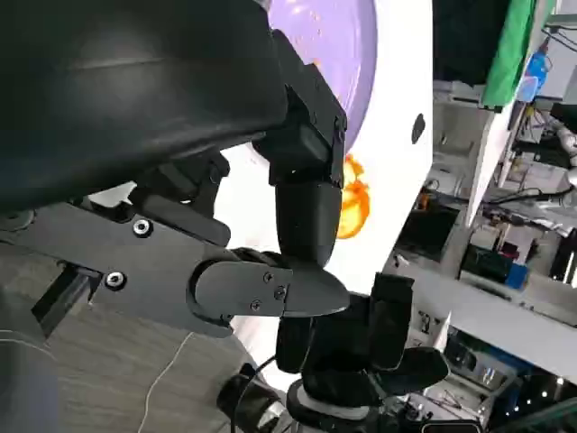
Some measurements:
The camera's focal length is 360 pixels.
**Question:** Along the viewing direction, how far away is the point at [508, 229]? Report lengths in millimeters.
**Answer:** 5212 mm

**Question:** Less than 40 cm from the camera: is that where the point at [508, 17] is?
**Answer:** nope

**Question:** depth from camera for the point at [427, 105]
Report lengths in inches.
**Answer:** 26.9 in

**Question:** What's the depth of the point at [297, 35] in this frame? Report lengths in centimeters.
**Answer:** 29.2 cm

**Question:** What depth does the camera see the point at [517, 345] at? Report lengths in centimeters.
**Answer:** 231.6 cm

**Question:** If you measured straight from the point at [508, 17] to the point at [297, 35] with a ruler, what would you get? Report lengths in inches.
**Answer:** 27.7 in

